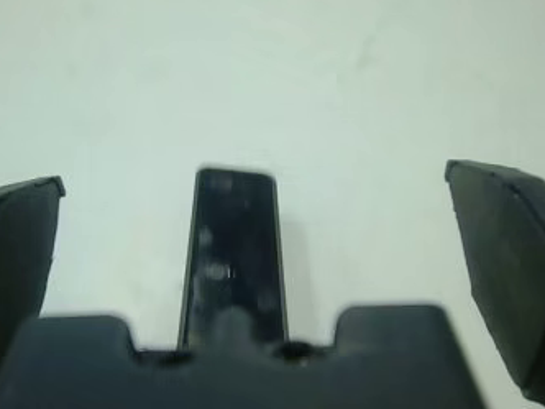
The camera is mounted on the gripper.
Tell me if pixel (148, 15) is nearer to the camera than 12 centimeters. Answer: no
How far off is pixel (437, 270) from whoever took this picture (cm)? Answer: 17.1 centimeters from the camera.
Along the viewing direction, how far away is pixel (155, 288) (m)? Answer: It's about 0.143 meters away.
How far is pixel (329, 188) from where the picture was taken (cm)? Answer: 19.1 centimeters or so.
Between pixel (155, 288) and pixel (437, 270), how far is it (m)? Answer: Best guess: 0.096 meters.
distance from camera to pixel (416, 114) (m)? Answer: 0.246 meters.
